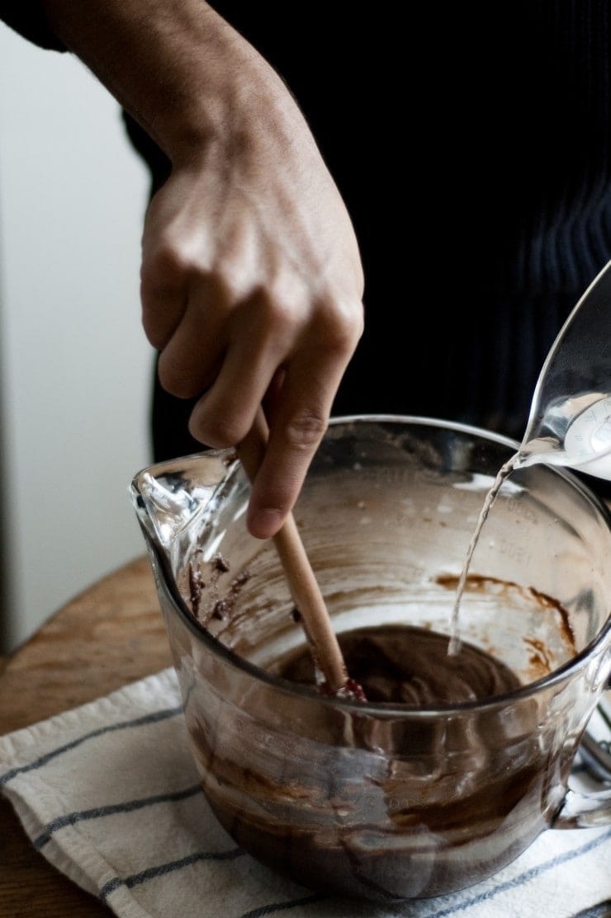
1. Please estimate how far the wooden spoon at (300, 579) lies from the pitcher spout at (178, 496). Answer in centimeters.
6.5 centimeters
